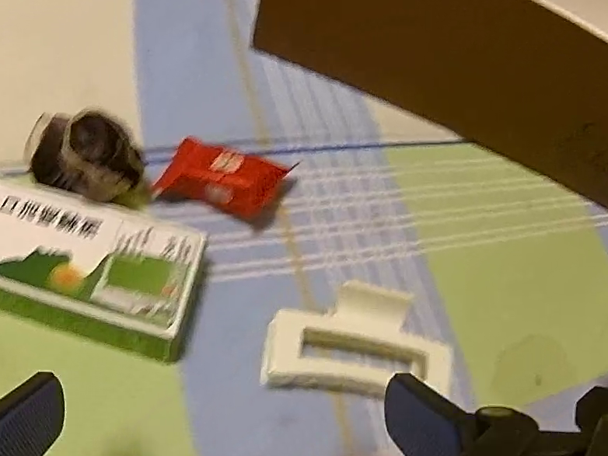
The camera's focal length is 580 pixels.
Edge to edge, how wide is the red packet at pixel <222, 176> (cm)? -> 3.3cm
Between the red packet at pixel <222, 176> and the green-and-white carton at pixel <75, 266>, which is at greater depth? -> the red packet
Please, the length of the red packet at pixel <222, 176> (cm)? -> 6.1cm
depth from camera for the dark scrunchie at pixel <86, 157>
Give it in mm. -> 266mm
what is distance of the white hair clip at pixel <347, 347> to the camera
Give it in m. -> 0.268m
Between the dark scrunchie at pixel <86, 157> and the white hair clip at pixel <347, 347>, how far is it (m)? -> 0.152m
